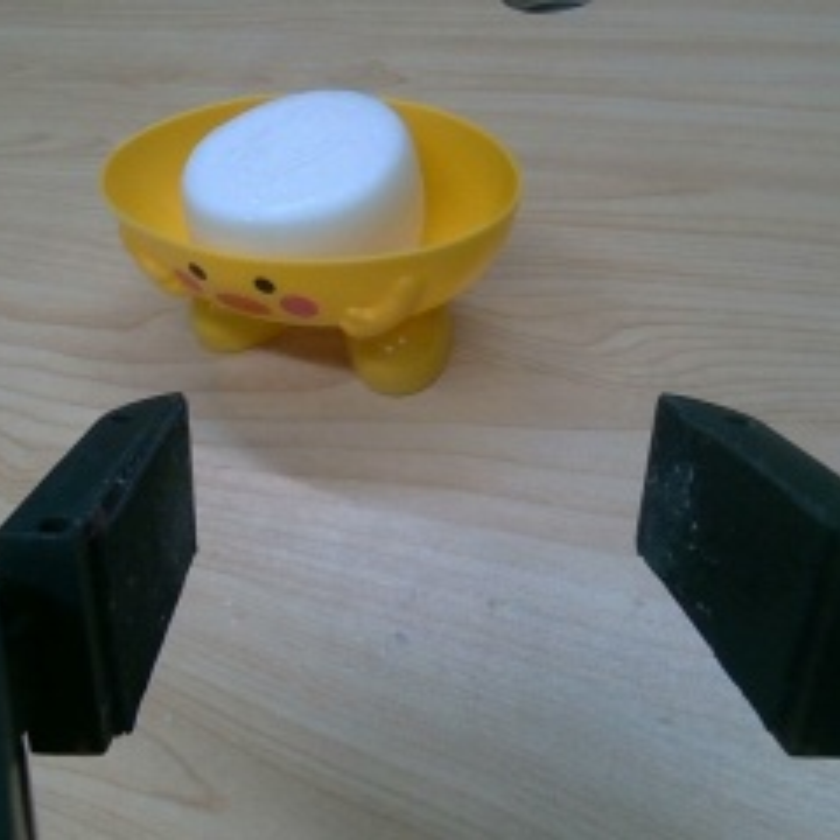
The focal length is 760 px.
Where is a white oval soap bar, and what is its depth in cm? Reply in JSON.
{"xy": [302, 169], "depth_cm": 19.5}
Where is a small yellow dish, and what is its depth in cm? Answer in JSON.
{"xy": [313, 281], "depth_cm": 18.5}
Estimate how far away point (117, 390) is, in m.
0.247
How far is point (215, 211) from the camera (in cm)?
19.3
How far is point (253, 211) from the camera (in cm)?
18.9
